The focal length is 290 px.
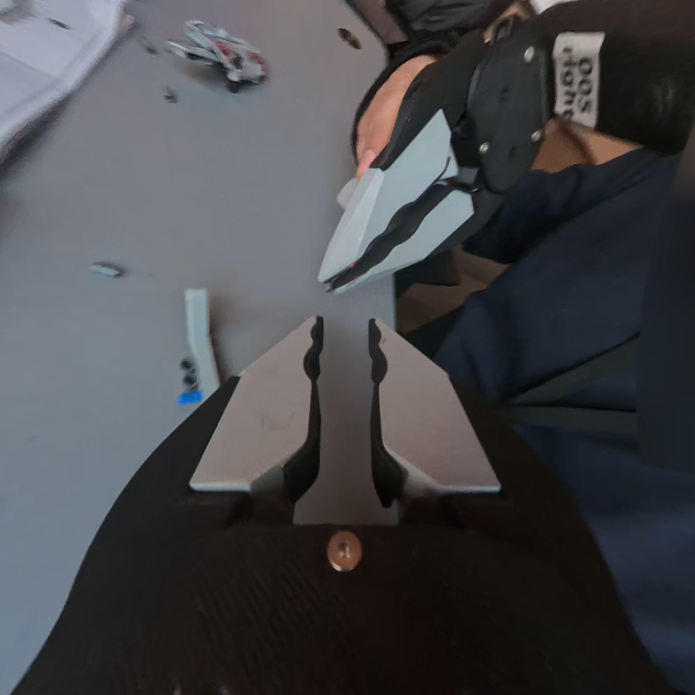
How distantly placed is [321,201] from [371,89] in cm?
8.1

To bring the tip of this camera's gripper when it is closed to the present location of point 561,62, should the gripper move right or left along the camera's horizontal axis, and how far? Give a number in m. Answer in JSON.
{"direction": "right", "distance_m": 0.105}

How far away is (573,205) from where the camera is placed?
0.994 feet

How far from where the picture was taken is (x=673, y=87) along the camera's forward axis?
106mm

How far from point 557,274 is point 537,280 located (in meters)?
0.015

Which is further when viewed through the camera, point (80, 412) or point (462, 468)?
point (80, 412)

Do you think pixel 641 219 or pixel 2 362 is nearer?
pixel 2 362

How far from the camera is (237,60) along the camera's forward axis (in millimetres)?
230

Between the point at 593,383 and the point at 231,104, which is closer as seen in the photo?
the point at 593,383

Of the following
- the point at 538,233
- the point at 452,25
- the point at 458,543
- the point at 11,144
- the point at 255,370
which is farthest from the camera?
the point at 452,25

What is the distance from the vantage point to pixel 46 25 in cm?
18.0

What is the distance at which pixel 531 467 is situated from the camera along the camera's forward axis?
0.221ft

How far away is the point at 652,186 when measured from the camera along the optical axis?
0.788 ft

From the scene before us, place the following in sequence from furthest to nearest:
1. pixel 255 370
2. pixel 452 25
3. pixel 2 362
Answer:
pixel 452 25 → pixel 2 362 → pixel 255 370

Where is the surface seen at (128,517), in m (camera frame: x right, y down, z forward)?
(-0.043, 0.034, 0.058)

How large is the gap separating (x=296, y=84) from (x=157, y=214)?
0.232 m

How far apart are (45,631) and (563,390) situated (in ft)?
0.985

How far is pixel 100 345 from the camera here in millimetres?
136

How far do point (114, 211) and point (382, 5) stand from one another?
662mm

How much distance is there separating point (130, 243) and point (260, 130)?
15.6 cm

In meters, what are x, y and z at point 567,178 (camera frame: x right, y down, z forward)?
(0.236, -0.181, 0.313)

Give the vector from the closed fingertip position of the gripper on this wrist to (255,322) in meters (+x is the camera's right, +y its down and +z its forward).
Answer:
(-0.056, 0.000, 0.026)

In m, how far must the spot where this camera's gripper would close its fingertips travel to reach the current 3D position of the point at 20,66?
0.231

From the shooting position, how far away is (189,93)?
8.64 inches

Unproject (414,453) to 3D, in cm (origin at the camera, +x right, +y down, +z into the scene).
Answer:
(1.6, 2.6, 7.0)

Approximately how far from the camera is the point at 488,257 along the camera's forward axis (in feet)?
1.307

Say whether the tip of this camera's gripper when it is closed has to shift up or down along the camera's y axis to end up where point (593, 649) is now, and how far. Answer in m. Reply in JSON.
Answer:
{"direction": "down", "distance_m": 0.057}
